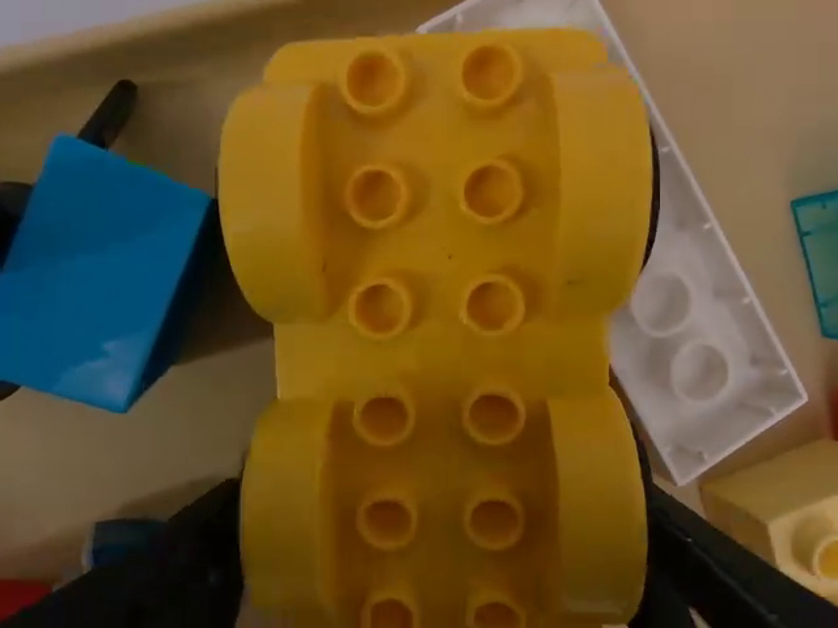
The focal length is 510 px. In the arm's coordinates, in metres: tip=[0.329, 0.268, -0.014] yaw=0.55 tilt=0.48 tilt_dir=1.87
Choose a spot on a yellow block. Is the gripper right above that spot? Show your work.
Yellow block: at (439, 261)
Spot straight below the gripper: (432, 504)
Gap right in the image ≈ -0.001 m
Gap up in the image ≈ 0.042 m
Image right, in the arm's axes = (cos(yaw), sin(yaw)) = (cos(0.55), sin(0.55)) = (0.853, 0.523)
Image up, in the arm's axes = (-sin(yaw), cos(yaw)) = (-0.523, 0.853)
Move = gap right × image right + gap up × image up = -0.001 × (0.853, 0.523) + 0.042 × (-0.523, 0.853) = (-0.023, 0.035) m
Goal = tip + move = (0.329, 0.268) + (-0.023, 0.035) = (0.306, 0.303) m
Distance to move = √((-0.023)² + 0.035²) = 0.042 m
Lined up (within 0.02 m)? 0.042 ≥ 0.02, so no
